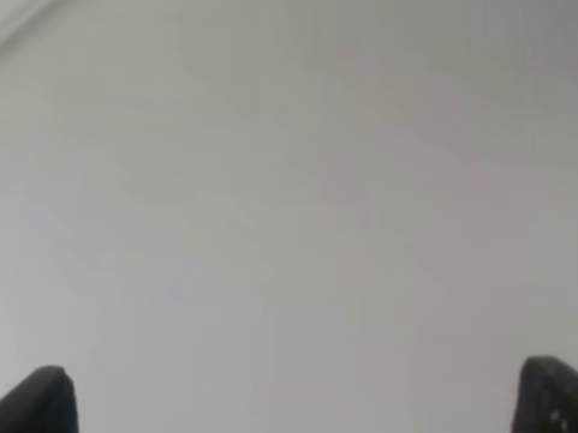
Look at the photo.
**Question:** how far away is pixel <100, 352> from the camera in this shot
(Unit: cm)
**Answer:** 25.3 cm

**Question:** At what distance from the camera does pixel <3, 332> appear? (Unit: cm)
**Answer:** 25.0 cm

**Question:** What depth does the camera see pixel <47, 296> at? (Unit: cm)
**Answer:** 24.8 cm

**Question:** So how far away from us is pixel <91, 260> in this picture? (Unit: cm)
**Answer:** 24.6 cm

